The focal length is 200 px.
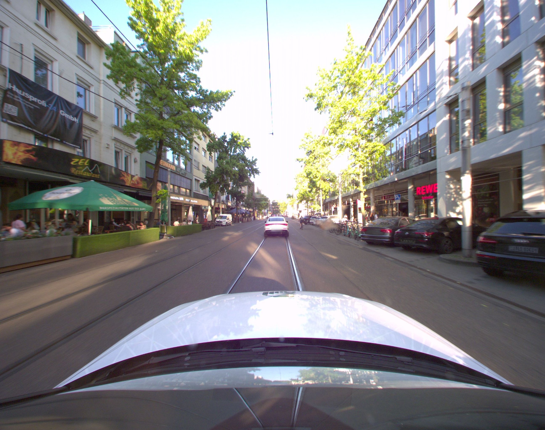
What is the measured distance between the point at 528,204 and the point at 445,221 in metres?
2.55

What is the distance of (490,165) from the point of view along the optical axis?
1062cm

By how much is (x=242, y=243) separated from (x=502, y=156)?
40.4ft

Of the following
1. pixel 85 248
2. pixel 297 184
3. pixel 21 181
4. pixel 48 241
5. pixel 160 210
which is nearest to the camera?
pixel 48 241

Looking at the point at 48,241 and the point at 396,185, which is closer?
the point at 48,241

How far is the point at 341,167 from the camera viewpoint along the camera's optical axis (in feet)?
50.2

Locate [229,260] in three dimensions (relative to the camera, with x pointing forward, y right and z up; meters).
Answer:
(6.94, -1.61, -1.58)

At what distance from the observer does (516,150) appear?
7.82 metres

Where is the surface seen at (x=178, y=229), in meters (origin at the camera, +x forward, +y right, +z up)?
(16.22, -7.76, -1.24)

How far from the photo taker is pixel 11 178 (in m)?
10.2

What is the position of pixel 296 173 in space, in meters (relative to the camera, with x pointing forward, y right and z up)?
(43.66, 4.30, 8.43)

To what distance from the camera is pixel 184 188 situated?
2873 cm

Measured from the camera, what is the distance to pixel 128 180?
1512 cm

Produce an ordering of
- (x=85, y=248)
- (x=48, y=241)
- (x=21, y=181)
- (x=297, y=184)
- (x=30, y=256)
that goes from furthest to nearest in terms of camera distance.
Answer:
1. (x=297, y=184)
2. (x=21, y=181)
3. (x=85, y=248)
4. (x=48, y=241)
5. (x=30, y=256)

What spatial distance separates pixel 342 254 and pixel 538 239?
191 inches

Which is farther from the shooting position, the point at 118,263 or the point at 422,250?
the point at 422,250

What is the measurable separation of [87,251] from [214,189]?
1904 cm

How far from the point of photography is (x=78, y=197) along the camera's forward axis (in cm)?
911

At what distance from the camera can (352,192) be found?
26.1 meters

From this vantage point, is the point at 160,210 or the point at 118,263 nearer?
the point at 118,263

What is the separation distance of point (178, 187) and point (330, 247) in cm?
2375

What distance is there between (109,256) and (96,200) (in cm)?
299

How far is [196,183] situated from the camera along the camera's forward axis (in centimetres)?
3394
